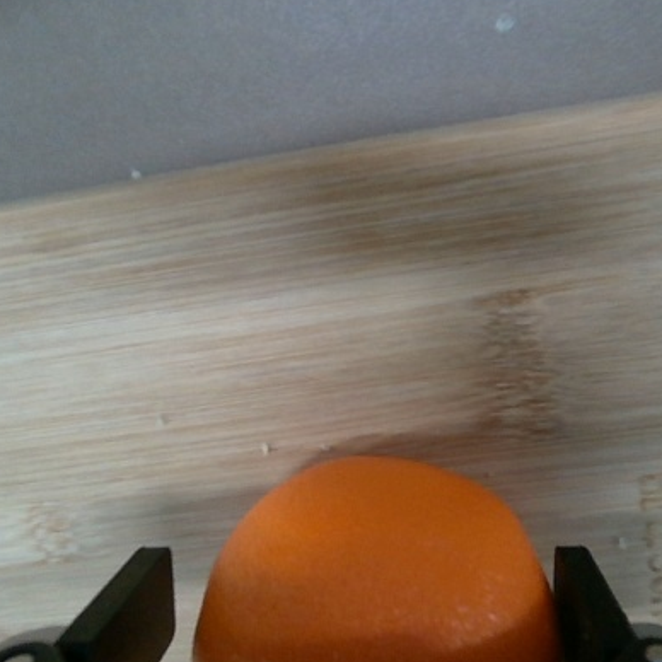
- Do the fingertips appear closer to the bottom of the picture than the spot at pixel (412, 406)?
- Yes.
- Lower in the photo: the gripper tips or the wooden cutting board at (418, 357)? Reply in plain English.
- In the photo, the gripper tips appear lower than the wooden cutting board at (418, 357).
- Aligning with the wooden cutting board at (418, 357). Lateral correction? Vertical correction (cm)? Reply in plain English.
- The planar move that aligns the end effector with the wooden cutting board at (418, 357) is 1.3 cm to the right and 5.3 cm up.
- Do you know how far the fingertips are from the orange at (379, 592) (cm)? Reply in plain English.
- The orange at (379, 592) lies roughly 5.0 cm from the fingertips.
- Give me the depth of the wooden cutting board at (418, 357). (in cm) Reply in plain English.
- The distance from the camera to the wooden cutting board at (418, 357) is 14.8 cm.
